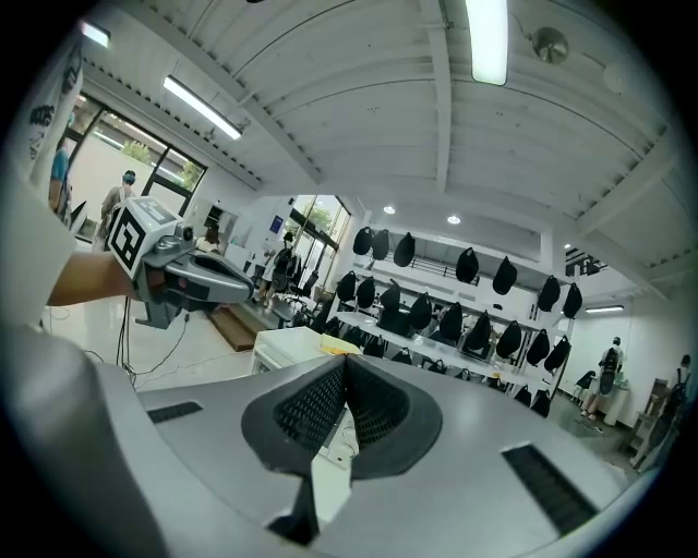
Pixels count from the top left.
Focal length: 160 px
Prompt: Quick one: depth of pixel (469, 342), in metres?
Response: I'd say 0.950 metres.

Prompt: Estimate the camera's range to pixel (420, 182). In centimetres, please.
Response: Looks like 190.5 centimetres.

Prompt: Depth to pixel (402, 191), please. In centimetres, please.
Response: Roughly 200.8 centimetres.

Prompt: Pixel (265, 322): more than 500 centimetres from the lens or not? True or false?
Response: False

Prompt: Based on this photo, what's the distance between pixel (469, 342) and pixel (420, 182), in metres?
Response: Looks like 1.958 metres.

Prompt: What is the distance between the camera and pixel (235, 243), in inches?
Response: Roughly 134.6 inches from the viewpoint.

